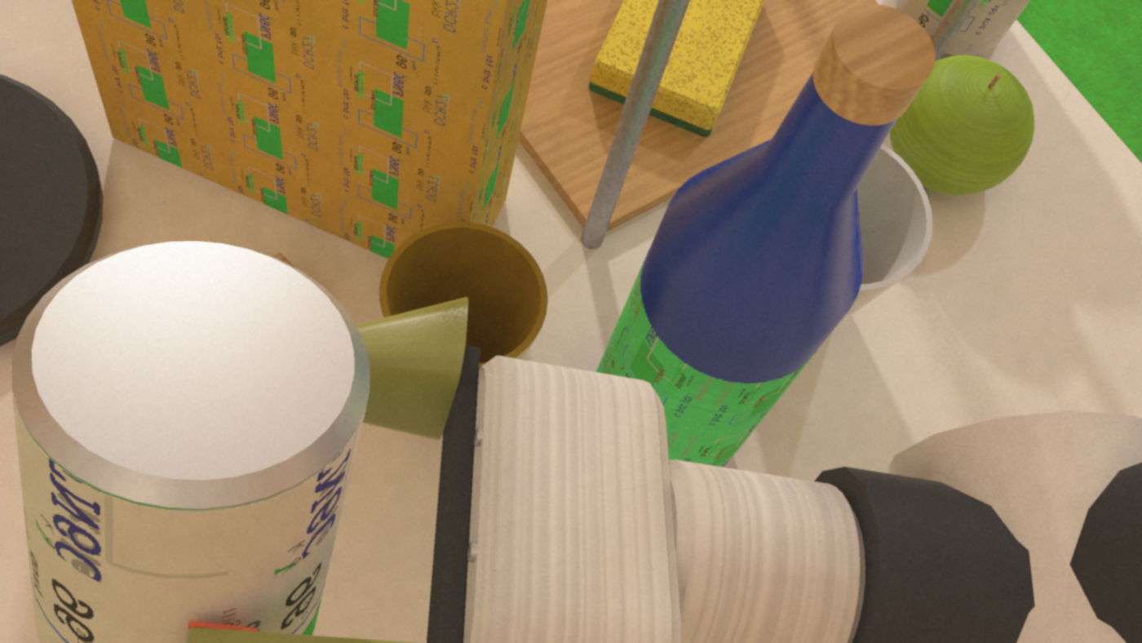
How much is the distance from the point at (331, 624) to the can at (184, 443), in m? 0.320 meters.
How far away does the point at (361, 249) sit from the point where this was shot, in m? 0.631 meters.
What's the as-the-crow-flies distance from the point at (689, 104) to the point at (12, 193), in m? 0.346 meters.
Where along the depth axis is the bottle at (767, 246), counting from the camera, in m? 0.405 meters.
What's the depth of the can at (184, 443) in this frame, in m? 0.247 meters.
quick check: the point at (331, 624) or the point at (689, 104) closer to cam? The point at (331, 624).
Is the camera closer to the point at (524, 240) than to the point at (280, 106)? (yes/no) No.
what's the real distance the point at (361, 249) to the bottle at (767, 246)
Give it in m. 0.284 meters.
